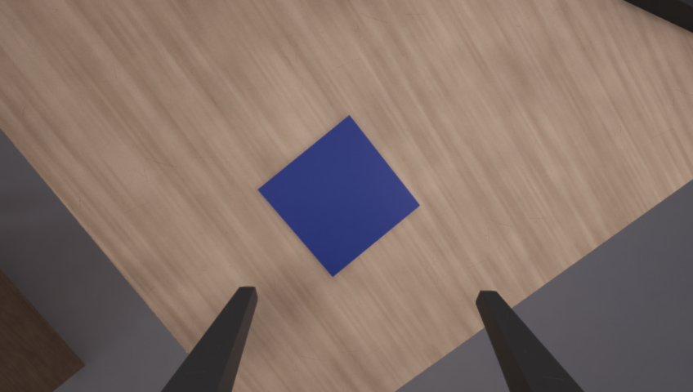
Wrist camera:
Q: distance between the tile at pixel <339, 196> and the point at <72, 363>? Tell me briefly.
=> Straight-line distance, the tile at pixel <339, 196> to the point at <72, 363>: 58.8 inches.
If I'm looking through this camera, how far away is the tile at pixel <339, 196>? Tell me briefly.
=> From the viewpoint of this photo, the tile at pixel <339, 196> is 7.4 inches away.
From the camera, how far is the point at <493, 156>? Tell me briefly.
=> The estimated depth of the point at <493, 156> from the camera is 7.7 inches.
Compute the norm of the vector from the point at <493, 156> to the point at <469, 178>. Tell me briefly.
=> Taking depth into account, the point at <493, 156> and the point at <469, 178> are 0.9 inches apart.
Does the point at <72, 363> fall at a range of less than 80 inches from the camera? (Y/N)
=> Y
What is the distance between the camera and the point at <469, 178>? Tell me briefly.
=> The z-distance from the camera to the point at <469, 178> is 7.7 inches.
